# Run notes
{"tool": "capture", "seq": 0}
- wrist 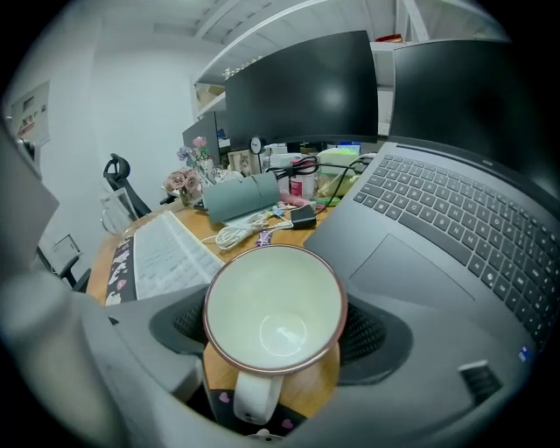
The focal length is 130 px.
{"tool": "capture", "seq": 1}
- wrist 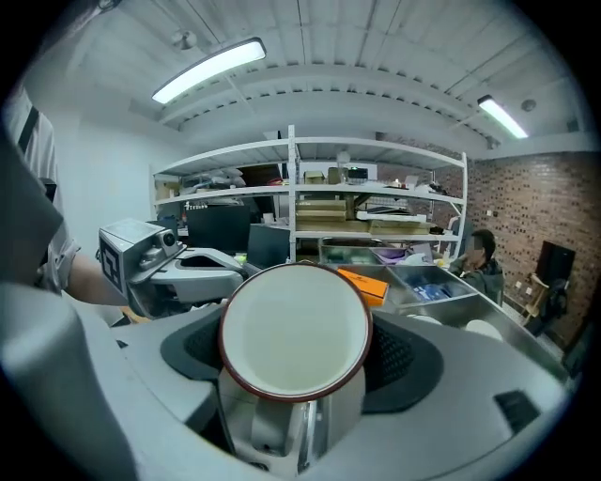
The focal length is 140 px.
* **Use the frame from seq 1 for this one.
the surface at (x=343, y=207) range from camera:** 119.3 centimetres.
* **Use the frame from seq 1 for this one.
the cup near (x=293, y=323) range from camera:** 7.5 centimetres.
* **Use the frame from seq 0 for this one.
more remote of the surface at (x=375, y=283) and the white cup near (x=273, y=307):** The surface at (x=375, y=283).
